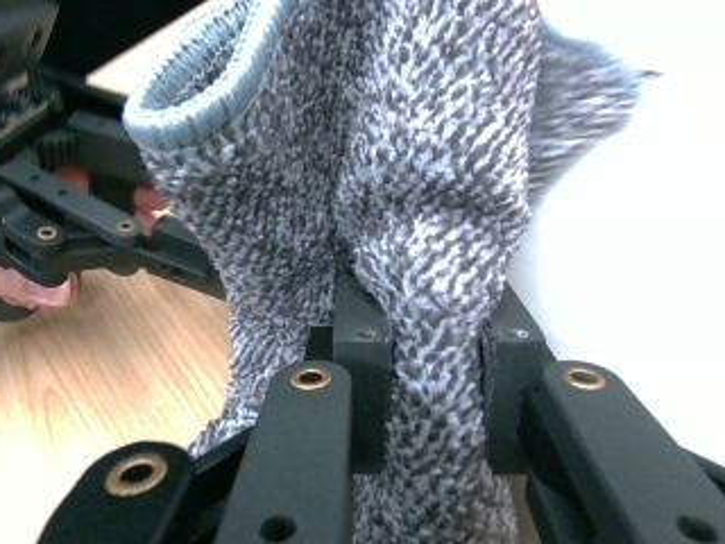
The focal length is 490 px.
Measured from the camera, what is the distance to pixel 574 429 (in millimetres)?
60

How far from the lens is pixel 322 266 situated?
0.096m

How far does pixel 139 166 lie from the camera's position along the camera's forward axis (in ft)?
0.664

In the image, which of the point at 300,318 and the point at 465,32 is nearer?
the point at 465,32

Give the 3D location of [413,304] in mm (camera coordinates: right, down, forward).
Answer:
(8, 5, 78)

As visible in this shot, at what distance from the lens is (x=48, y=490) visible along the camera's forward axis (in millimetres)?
222

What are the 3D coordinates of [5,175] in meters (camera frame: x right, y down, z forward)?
(-0.115, -0.031, 0.162)

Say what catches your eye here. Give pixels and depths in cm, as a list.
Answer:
- grey knit sock (397,205): 8.1 cm

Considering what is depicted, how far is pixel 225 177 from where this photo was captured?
0.080 meters

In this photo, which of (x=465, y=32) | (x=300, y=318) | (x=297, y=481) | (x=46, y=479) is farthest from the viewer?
(x=46, y=479)

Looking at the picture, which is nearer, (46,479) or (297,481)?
(297,481)

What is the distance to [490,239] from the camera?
80 millimetres

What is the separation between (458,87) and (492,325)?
37mm

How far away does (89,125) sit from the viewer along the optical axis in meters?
0.196

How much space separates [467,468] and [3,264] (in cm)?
16.1

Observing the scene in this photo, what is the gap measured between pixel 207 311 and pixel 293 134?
18.9 centimetres

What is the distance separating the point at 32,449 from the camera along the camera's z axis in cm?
23.6

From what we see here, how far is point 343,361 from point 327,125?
0.041 m
